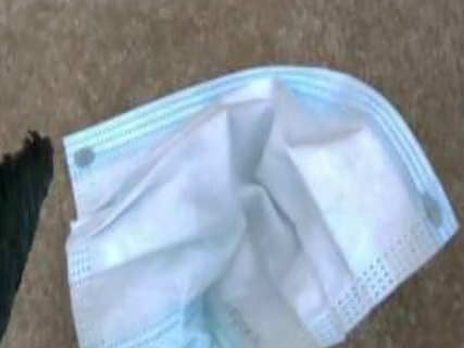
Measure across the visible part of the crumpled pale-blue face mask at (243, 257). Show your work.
True size ≈ 12.1 cm
Edge pixels: (74, 322), (439, 183)
Size in pixels = sqrt((439 - 74)^2 + (322 - 183)^2) = 391 px
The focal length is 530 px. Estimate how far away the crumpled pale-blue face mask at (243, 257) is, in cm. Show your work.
Distance from the camera = focal length * true size / size in pixels = 530 * 12.1 / 391 = 16.4 cm
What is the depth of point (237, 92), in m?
0.193
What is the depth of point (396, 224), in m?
0.157
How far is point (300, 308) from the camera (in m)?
0.162
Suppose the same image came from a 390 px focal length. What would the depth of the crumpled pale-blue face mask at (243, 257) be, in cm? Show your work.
Distance from the camera = focal length * true size / size in pixels = 390 * 12.1 / 391 = 12.1 cm
